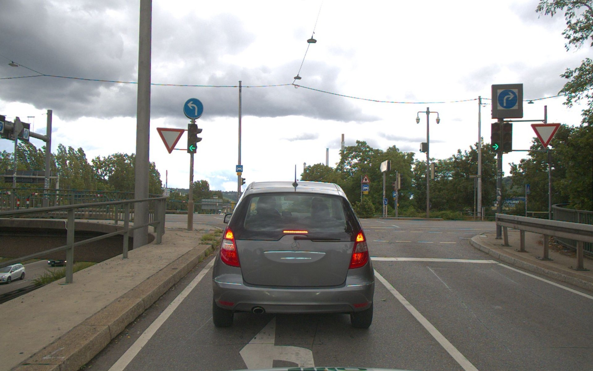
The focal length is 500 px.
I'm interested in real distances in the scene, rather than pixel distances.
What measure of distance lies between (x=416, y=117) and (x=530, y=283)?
2200 cm

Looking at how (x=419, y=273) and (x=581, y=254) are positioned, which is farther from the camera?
(x=581, y=254)

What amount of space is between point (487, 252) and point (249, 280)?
9.50 m

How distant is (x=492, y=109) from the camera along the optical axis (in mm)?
15558

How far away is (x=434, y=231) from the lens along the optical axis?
64.3 feet

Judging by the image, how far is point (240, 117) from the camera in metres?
46.4

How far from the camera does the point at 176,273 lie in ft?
25.0

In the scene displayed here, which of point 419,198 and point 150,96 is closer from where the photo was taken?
point 150,96

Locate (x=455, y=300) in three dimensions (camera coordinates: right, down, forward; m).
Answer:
(2.17, 1.59, 7.03)

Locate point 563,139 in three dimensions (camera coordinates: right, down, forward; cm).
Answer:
(838, -131, 1596)

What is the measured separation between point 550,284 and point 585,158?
10.2 m

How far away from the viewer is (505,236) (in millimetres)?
16334

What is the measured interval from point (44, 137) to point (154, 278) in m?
37.6

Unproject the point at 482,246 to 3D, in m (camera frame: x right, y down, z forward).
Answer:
(4.89, 1.65, 13.47)

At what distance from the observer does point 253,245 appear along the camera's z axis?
16.6 feet

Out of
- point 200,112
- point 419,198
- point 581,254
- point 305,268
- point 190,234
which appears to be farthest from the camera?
point 419,198

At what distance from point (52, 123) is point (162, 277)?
38.9 metres

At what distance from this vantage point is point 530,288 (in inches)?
311

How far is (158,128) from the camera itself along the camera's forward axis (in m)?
14.9

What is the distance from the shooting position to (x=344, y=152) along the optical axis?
253 feet

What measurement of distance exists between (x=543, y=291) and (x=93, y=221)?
14531 mm

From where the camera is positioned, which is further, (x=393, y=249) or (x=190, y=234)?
(x=190, y=234)

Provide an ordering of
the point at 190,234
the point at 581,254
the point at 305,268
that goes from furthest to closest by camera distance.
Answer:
the point at 190,234 → the point at 581,254 → the point at 305,268
